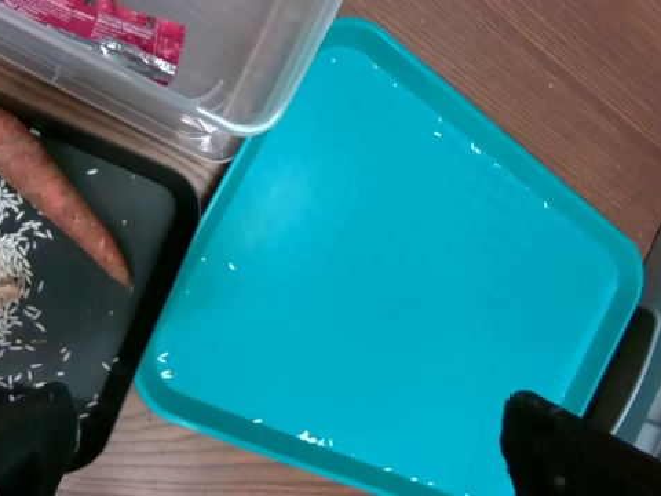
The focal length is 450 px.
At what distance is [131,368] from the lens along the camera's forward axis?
0.275 meters

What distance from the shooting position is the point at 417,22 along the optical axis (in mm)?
340

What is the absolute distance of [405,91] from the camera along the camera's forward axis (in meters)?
0.339

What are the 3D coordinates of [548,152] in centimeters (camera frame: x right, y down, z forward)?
(19.1, -8.4, 40.9)

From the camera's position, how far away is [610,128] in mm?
435

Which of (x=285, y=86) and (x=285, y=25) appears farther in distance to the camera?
(x=285, y=25)

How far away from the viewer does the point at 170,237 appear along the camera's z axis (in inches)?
11.10

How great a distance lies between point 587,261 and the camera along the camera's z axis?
1.455 ft

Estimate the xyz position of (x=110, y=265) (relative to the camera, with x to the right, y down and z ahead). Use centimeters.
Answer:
(-13.4, 1.1, 26.2)

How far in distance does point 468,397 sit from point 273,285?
0.701 feet

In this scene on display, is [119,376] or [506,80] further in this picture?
[506,80]

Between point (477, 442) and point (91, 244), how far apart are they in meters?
0.368

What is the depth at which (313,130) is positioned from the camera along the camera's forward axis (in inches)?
12.39

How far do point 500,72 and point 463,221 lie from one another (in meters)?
0.125

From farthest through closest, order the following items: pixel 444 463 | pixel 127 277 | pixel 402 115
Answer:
1. pixel 444 463
2. pixel 402 115
3. pixel 127 277

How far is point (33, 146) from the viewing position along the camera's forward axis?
22.8 centimetres

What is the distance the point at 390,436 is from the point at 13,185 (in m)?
0.331

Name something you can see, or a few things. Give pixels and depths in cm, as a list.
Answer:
- red wrapper [112, 21]: 21.3 cm
- carrot [48, 186]: 23.3 cm
